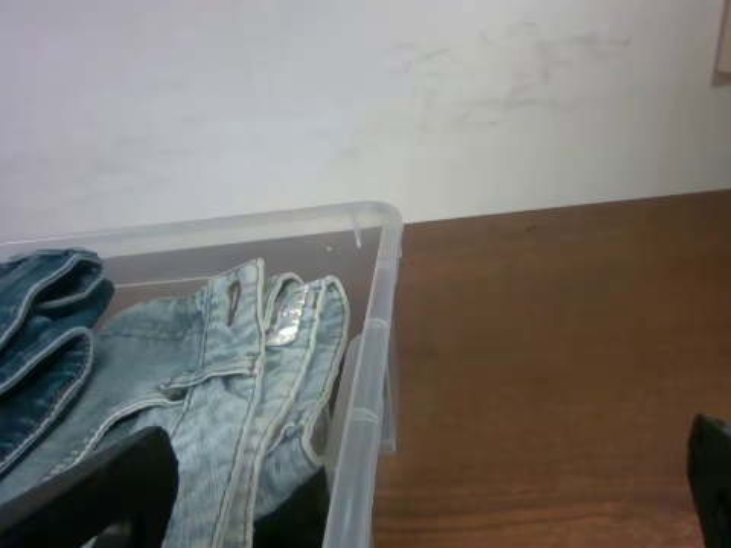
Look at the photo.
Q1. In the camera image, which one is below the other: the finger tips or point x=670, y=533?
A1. In the camera image, point x=670, y=533 is below the finger tips.

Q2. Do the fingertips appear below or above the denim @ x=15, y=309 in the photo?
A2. The fingertips appear below the denim @ x=15, y=309 in the photo.

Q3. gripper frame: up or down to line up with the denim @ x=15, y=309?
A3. You'd move down.

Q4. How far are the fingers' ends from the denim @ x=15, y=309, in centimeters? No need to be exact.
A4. 25 cm, roughly.

